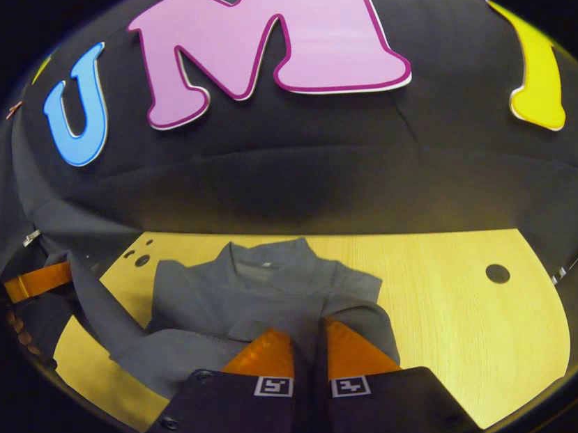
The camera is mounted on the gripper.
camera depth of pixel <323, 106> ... 264 mm
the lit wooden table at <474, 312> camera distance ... 234 mm
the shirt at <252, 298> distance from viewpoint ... 350 mm
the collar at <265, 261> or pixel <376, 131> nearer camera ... pixel <376, 131>
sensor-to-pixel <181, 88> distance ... 260 mm
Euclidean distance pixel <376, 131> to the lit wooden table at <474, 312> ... 359 mm
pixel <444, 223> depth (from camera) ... 382 mm
